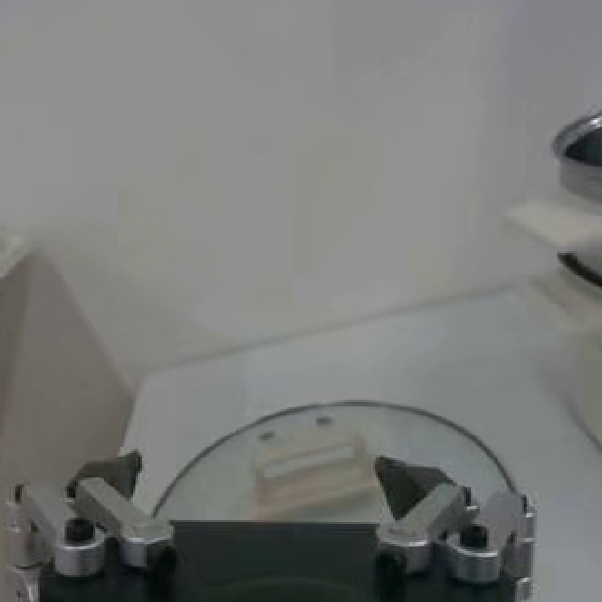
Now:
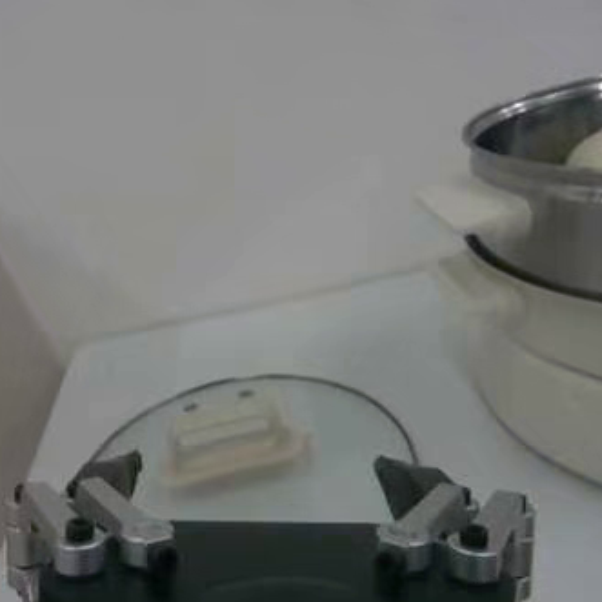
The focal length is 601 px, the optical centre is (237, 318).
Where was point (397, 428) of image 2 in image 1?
[489, 457]
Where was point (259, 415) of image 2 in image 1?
[342, 444]
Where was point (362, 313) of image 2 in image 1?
[439, 336]
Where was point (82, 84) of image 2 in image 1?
[151, 116]
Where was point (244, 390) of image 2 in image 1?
[322, 417]
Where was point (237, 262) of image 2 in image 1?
[305, 287]
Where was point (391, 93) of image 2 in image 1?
[462, 110]
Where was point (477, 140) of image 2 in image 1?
[567, 153]
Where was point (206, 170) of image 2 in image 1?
[273, 195]
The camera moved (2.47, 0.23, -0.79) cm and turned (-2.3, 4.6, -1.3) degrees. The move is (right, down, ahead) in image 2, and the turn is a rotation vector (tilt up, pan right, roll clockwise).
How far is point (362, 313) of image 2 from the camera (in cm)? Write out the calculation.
Same point in image 1: (439, 336)
Lens distortion: small
Corrected for the turn = (439, 336) rotated by (2.3, -4.6, 1.3) degrees = (386, 316)
Shift in x = 386 − 362 = 24 px
Pixels from centre = 386 − 237 = 149 px
Depth = (focal length × move right − pixels from centre × move ahead) / shift = (601 × 2.47 − 149 × (-0.79)) / 24 = (1484.47 − (-117.71)) / 24 = 1602.18 / 24 = 66.8 cm
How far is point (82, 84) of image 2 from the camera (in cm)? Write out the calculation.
Same point in image 1: (151, 116)
Lens distortion: small
Corrected for the turn = (151, 116) rotated by (2.3, -4.6, 1.3) degrees = (104, 83)
Shift in x = 104 − 82 = 22 px
Pixels from centre = 104 − 237 = -133 px
Depth = (focal length × move right − pixels from centre × move ahead) / shift = (601 × 2.47 − (-133) × (-0.79)) / 22 = (1484.47 − 105.07) / 22 = 1379.4 / 22 = 62.7 cm
